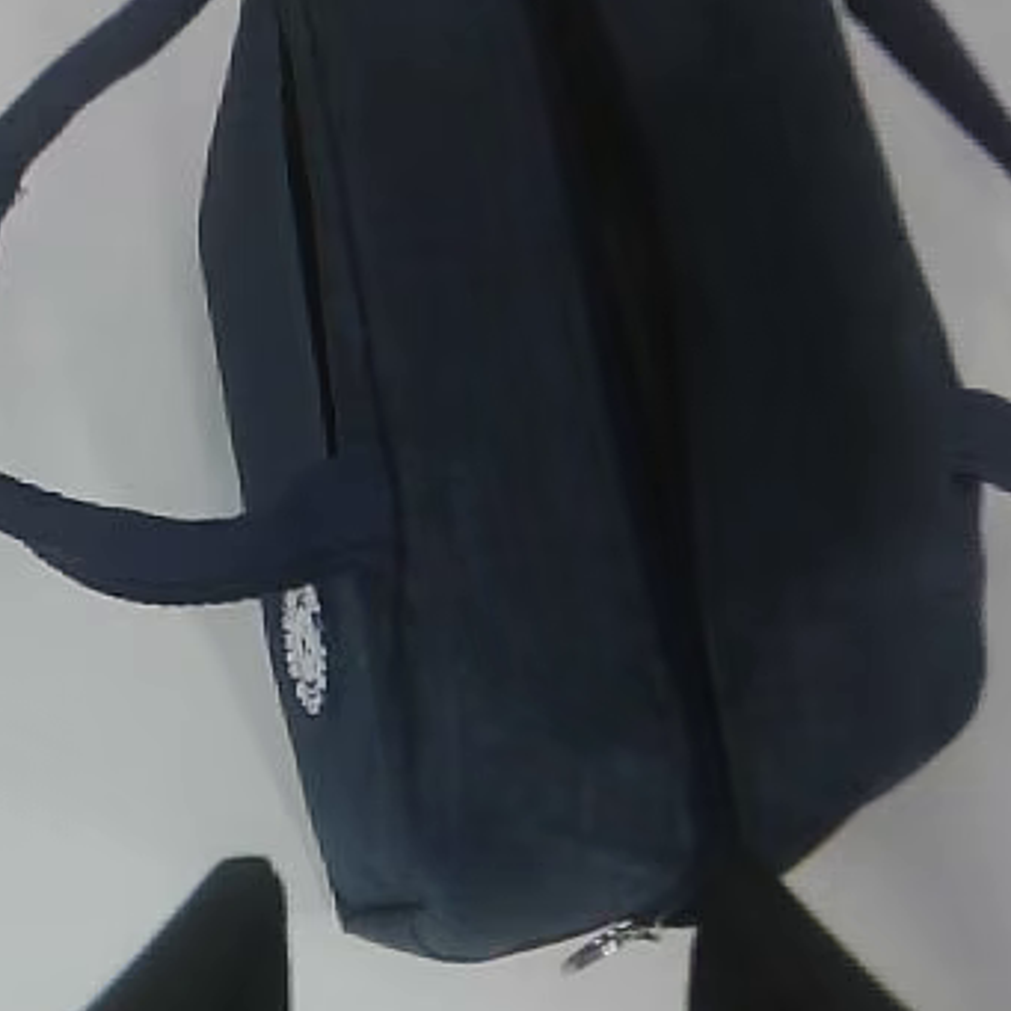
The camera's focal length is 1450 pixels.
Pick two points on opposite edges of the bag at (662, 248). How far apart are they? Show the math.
Actual span ≈ 24.1 cm
Edges: (268, 610), (930, 4)
Span in pixels = √((930 - 268)² + (610 - 4)²) = 897 px
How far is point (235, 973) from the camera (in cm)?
9.7
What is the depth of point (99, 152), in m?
0.452
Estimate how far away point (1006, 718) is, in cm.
43.4
